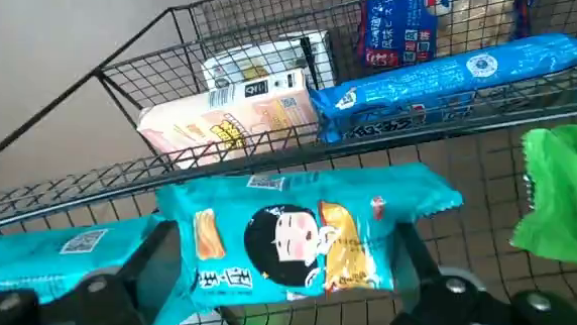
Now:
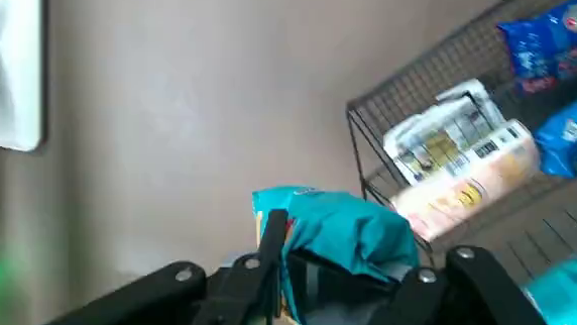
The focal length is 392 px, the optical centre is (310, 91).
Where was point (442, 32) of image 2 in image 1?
out of view
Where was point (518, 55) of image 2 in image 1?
[372, 18]
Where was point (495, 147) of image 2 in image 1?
[266, 89]
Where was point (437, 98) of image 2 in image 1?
[280, 35]
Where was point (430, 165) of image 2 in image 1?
hidden
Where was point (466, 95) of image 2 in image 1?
[301, 39]
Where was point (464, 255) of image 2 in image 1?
on the gripper
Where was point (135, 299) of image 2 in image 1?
on the gripper
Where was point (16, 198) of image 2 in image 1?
out of view
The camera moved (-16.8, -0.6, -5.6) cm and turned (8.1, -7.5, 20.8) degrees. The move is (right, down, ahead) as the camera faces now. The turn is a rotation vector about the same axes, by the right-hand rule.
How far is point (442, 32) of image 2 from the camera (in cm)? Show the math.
Same point in image 1: out of view, so can't triangulate
Depth: about 56.6 cm
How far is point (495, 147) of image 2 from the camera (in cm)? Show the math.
Same point in image 1: (266, 89)
Lens distortion: small
Without the rotation = (266, 89) rotated by (-8.1, 7.5, -20.8) degrees = (328, 150)
Disparity in x = 328 - 495 = -167 px
Pixels from centre = 328 - 310 = 18 px
Depth = (focal length * move right - pixels from centre * move ahead) / disparity = (392 * (-16.8) - 18 * (-5.6)) / (-167) = (-6585.6 - (-100.8)) / (-167) = -6484.8 / (-167) = 38.8 cm
